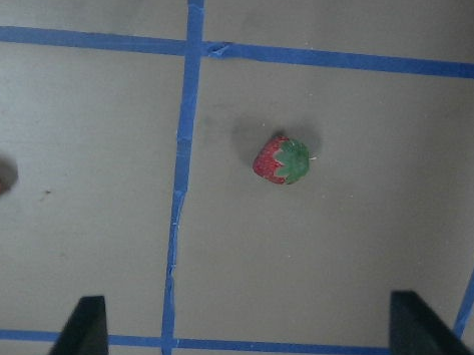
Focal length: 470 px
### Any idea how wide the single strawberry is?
Probably around 33 mm.

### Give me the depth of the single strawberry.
294 mm from the camera.

